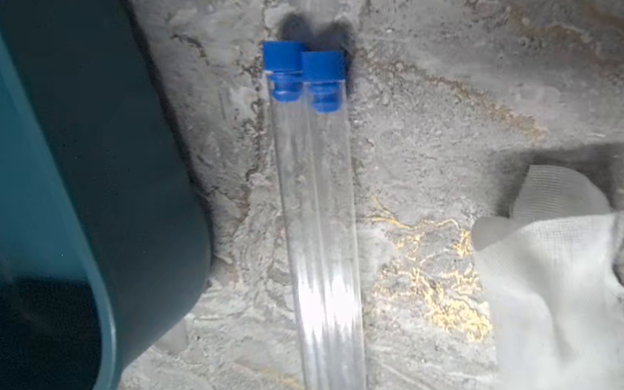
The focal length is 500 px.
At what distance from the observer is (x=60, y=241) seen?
0.287 meters

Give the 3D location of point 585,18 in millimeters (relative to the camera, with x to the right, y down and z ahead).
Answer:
(87, -53, 141)

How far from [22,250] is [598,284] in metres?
0.282

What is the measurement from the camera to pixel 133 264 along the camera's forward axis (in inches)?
7.66

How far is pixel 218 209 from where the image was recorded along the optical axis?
23.6cm

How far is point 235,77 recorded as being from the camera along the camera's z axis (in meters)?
0.214

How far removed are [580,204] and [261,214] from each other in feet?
0.440

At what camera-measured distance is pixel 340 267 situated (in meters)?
0.207

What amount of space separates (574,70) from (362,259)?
0.353 feet

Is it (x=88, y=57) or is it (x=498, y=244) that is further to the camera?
(x=88, y=57)

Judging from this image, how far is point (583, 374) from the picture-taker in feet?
0.486

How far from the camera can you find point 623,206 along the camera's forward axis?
14.9 centimetres

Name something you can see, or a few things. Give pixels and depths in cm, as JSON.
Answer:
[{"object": "cloth", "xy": [560, 312], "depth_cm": 14.4}, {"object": "tubes", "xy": [321, 244], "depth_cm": 20.8}]

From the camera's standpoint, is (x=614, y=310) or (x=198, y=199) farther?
(x=198, y=199)

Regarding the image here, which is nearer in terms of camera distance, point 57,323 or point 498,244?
point 498,244

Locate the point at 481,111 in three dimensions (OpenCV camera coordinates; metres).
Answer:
(0.060, -0.028, 0.166)

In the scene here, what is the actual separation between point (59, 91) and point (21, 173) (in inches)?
4.56

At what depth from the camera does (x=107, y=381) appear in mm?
189
